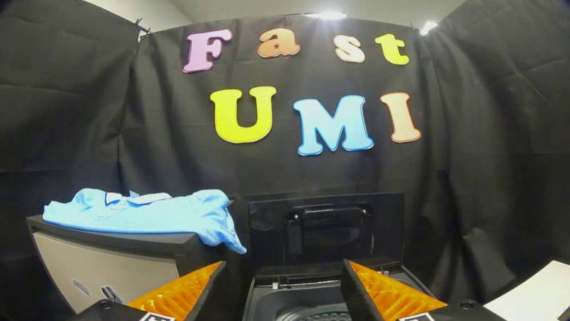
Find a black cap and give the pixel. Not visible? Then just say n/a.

n/a

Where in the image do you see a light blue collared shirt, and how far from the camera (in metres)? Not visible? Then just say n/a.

148,214, 0.328 meters

